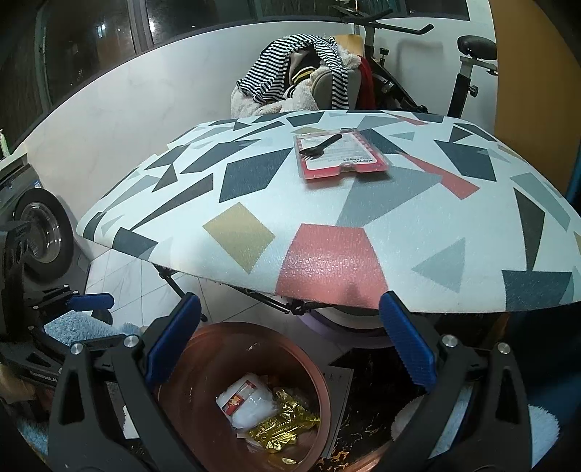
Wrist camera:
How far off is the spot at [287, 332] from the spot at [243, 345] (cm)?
31 cm.
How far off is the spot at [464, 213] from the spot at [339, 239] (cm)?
13 cm.
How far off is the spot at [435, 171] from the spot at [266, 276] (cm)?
24 cm.
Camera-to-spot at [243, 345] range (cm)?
33 cm.
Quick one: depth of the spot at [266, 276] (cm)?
17 cm.
